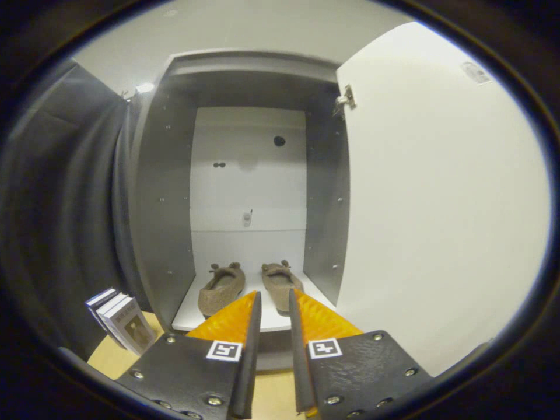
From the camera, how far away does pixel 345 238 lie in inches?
13.59

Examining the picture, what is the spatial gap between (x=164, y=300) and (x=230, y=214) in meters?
0.333

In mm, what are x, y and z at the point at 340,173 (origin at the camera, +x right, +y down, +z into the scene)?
(121, -84, 362)

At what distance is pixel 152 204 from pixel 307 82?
413 millimetres

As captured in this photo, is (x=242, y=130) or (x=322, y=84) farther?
(x=242, y=130)

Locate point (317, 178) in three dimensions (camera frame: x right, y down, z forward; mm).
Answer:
(98, -97, 494)

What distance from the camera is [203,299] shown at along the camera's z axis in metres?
0.292

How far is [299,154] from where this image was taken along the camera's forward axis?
583mm

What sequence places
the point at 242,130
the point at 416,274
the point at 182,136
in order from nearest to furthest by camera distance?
the point at 416,274, the point at 182,136, the point at 242,130

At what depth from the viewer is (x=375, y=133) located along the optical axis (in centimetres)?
23.9

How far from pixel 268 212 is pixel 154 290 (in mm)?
393

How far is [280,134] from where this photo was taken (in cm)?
57.0

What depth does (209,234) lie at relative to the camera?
1.738 feet

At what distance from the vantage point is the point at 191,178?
20.08 inches

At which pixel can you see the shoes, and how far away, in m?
[220, 289], 0.312 m

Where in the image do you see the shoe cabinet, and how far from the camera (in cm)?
[248, 175], 55.1 cm

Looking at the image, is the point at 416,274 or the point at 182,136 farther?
the point at 182,136

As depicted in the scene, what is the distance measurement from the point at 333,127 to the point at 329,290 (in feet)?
1.372

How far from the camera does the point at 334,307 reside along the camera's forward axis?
35.5 centimetres
